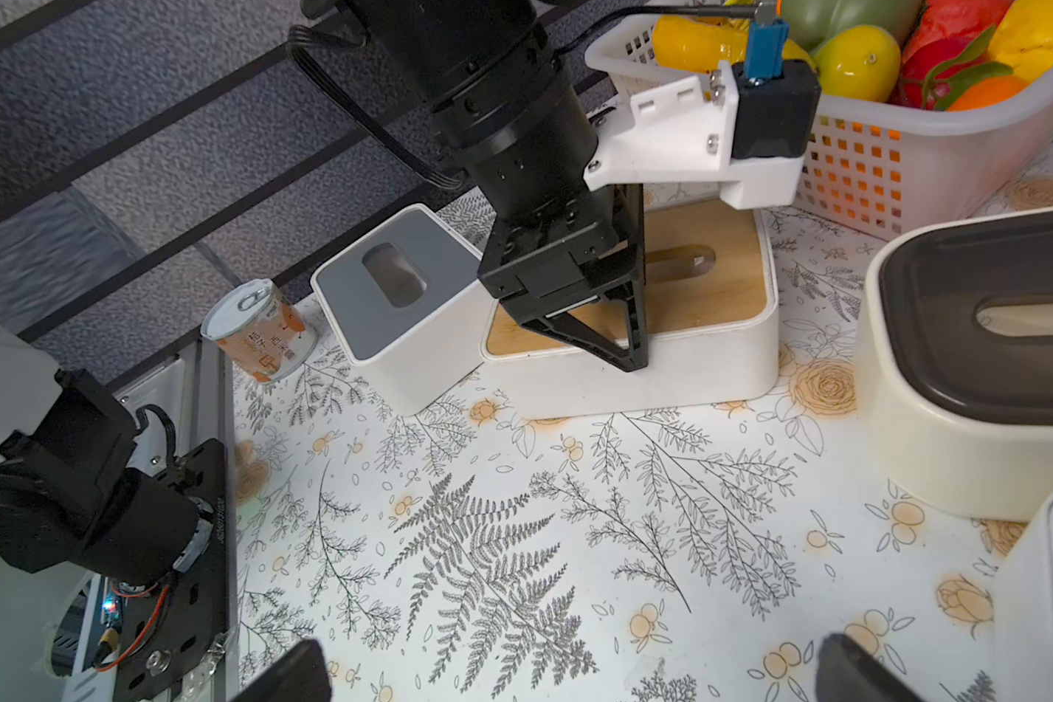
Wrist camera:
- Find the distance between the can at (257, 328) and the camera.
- 45.9 centimeters.
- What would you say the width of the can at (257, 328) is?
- Around 9.5 centimeters across.
